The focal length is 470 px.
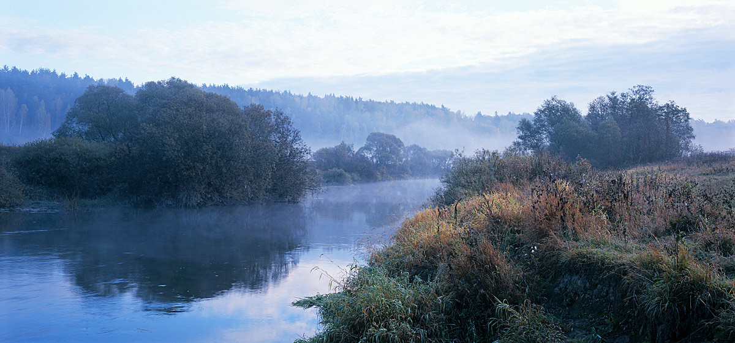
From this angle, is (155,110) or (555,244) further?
(155,110)

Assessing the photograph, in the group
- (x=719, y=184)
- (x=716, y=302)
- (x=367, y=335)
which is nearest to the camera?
(x=716, y=302)

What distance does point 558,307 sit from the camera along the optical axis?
21.6ft

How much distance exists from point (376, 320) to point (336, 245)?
31.3ft

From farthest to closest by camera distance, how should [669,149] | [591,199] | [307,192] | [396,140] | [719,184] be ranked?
[396,140], [307,192], [669,149], [719,184], [591,199]

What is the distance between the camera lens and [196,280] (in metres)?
11.3

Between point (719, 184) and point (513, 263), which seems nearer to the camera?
point (513, 263)

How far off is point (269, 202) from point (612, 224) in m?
27.5

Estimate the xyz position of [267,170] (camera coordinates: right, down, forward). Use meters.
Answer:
(-6.75, -0.08, 31.73)

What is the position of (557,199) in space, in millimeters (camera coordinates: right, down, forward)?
(3448, 511, 8531)

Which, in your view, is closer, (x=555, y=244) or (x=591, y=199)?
(x=555, y=244)

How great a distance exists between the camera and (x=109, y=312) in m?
8.79

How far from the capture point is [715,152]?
26531 millimetres

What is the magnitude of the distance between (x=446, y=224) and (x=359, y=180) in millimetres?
51020

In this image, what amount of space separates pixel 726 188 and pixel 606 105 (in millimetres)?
36833

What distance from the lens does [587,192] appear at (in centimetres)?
914

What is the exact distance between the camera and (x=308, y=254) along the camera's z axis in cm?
1474

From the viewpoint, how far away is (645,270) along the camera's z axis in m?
5.60

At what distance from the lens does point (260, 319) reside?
8.58 m

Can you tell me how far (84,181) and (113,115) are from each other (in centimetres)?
974

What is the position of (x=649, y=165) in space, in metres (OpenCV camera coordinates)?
(16.29, -0.35, 27.17)

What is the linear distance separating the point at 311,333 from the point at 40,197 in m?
27.0

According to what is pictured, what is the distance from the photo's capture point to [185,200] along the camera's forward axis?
2903 cm
